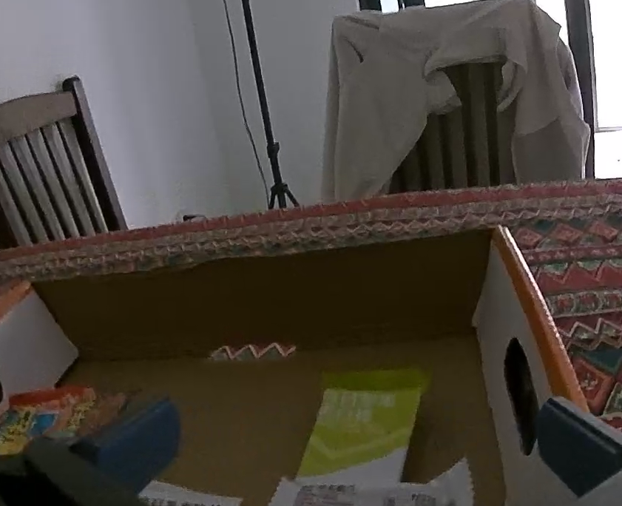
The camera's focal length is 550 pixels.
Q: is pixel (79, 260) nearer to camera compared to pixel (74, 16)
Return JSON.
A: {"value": true}
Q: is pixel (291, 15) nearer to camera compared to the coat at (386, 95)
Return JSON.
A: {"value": false}
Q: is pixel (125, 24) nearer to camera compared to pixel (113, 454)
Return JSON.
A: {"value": false}
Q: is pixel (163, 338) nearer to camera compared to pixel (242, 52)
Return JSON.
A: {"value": true}
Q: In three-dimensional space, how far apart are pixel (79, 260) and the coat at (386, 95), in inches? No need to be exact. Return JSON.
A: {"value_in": 28}
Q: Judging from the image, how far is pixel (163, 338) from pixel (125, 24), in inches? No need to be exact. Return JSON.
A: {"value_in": 51}
